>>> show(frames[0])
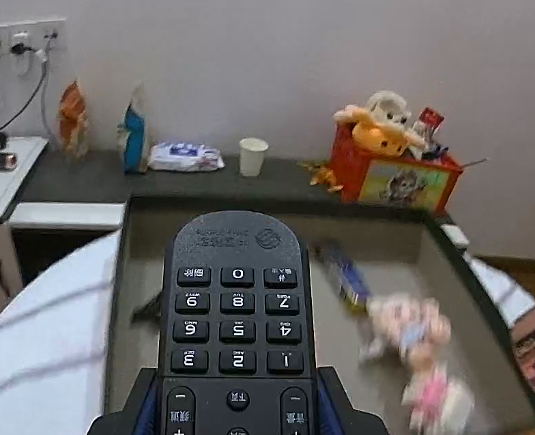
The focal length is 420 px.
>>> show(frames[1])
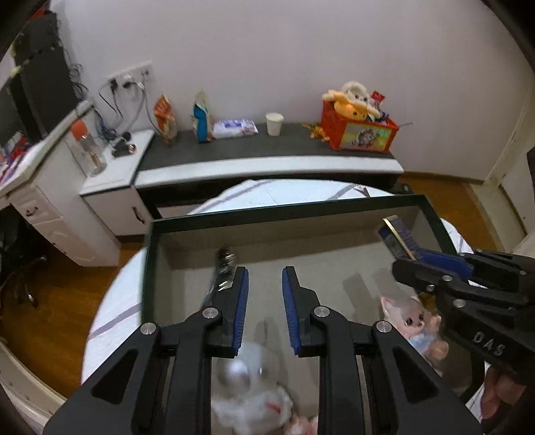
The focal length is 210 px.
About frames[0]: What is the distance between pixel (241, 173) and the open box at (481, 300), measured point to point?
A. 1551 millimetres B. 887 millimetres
B.

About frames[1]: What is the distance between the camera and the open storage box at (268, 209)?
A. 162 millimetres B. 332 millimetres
A.

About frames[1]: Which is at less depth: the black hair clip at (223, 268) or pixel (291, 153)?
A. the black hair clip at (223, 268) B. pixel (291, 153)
A.

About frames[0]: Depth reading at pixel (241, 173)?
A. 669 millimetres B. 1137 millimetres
B.

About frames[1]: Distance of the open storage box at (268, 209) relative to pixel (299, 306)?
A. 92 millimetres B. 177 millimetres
A.

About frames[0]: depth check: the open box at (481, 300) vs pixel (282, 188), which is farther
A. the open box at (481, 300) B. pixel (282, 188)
B.

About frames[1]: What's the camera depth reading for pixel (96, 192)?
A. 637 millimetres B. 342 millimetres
A.

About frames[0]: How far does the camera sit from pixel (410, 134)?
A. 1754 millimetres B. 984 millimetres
B.

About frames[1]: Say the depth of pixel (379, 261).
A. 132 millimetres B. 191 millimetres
B.

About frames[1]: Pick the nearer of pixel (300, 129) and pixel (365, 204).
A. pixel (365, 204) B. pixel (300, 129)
A.

